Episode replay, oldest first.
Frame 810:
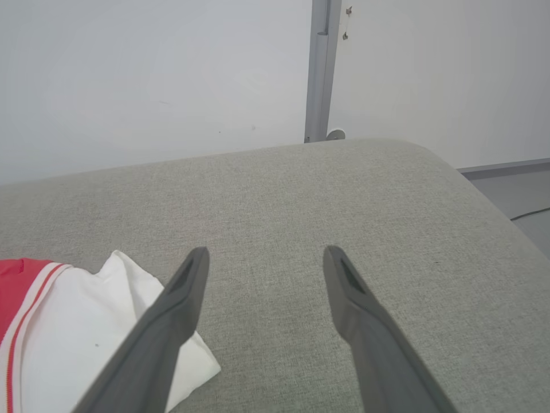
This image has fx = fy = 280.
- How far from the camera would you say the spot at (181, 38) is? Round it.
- around 42 cm
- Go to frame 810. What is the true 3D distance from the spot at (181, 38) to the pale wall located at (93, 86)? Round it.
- around 16 cm
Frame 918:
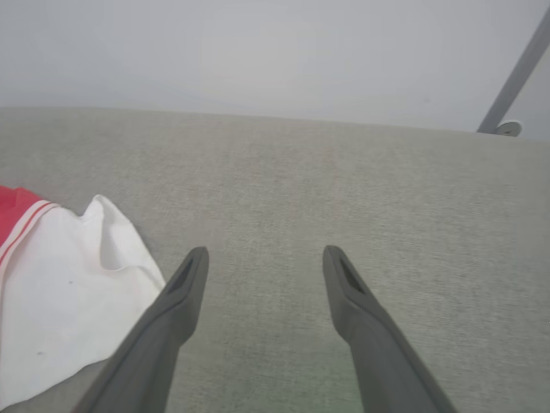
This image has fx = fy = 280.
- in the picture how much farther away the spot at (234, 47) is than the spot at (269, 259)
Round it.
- around 22 cm
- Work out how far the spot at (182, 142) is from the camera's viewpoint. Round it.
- around 31 cm
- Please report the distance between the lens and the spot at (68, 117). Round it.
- around 36 cm
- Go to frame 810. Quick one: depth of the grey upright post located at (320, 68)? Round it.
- around 55 cm
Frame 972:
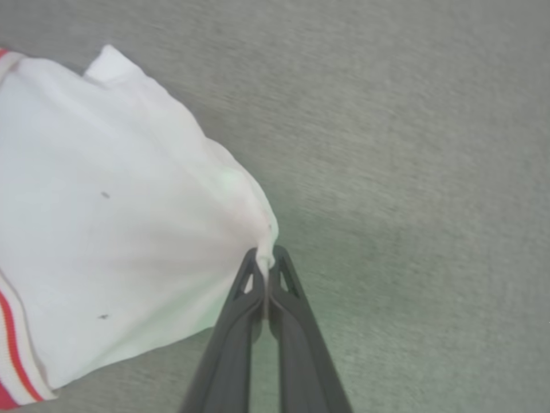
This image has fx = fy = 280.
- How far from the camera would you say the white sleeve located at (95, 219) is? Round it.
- around 11 cm
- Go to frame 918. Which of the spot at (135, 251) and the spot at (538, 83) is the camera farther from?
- the spot at (538, 83)
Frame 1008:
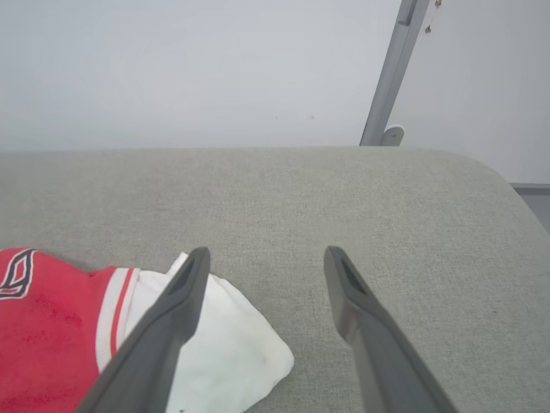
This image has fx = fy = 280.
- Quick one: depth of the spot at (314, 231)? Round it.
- around 28 cm
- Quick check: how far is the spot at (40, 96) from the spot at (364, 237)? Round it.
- around 55 cm
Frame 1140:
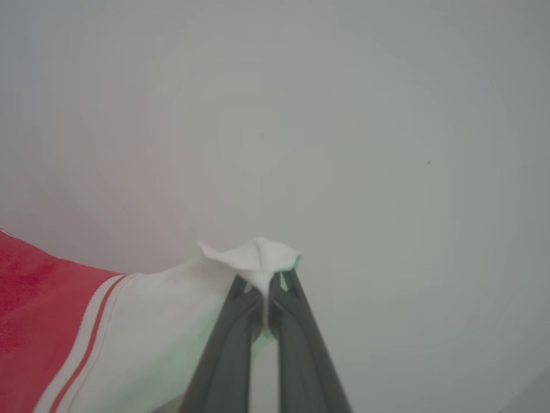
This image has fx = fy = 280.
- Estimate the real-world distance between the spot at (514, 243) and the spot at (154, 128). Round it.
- around 46 cm
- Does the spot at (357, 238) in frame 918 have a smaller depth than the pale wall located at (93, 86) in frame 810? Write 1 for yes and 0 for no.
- 1
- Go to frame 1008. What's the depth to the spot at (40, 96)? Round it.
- around 45 cm
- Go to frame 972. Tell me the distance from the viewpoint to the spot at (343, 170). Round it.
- around 14 cm
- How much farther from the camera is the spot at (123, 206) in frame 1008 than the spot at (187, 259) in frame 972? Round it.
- 18 cm
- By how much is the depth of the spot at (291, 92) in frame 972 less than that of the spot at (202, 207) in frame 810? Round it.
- 15 cm
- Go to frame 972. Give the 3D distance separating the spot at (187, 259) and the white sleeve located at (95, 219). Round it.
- around 4 cm
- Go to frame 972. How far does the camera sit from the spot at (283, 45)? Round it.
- around 14 cm
